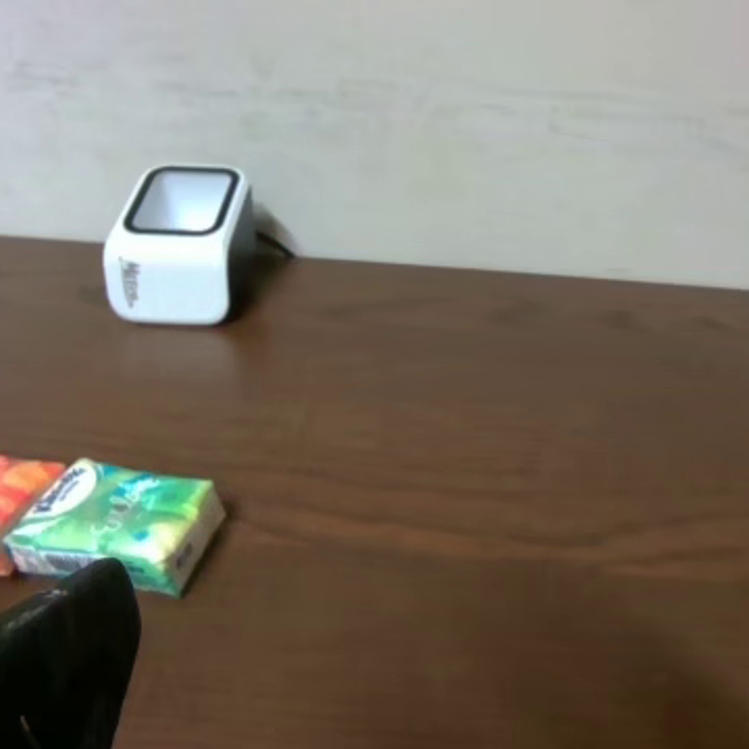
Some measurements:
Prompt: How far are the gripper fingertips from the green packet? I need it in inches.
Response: Close to 9.4 inches.

